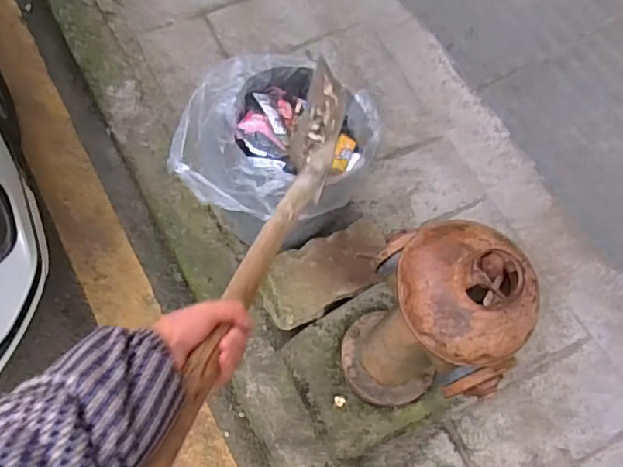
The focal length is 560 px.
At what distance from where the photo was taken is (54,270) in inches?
50.30

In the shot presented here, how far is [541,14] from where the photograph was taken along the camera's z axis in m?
1.822

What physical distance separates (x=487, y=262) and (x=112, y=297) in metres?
0.909

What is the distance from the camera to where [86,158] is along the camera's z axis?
1.443 meters

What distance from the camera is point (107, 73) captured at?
144.7 centimetres

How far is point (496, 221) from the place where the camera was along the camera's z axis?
4.751ft

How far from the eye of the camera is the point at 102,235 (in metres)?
1.337

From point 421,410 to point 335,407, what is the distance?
0.534ft

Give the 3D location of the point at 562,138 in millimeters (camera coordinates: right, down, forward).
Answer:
(645, -235, 1586)

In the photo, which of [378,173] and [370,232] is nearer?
[370,232]

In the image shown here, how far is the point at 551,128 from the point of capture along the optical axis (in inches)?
63.02

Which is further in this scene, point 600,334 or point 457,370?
point 600,334

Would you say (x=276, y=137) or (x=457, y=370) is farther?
(x=276, y=137)

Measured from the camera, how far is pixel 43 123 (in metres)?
1.451

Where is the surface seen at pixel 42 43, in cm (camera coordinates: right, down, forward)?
(-77.3, -53.2, 159.0)

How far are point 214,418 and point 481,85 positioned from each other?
1131mm

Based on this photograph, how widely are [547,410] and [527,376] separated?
81 mm

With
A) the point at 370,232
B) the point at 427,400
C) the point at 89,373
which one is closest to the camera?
the point at 89,373

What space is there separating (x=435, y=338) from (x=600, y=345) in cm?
78.6

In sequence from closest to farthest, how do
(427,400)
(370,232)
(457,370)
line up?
(457,370)
(427,400)
(370,232)

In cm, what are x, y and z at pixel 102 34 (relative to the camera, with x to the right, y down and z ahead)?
(-56.1, -51.8, 150.1)

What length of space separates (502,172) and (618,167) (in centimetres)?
29.9

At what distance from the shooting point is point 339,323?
3.669ft
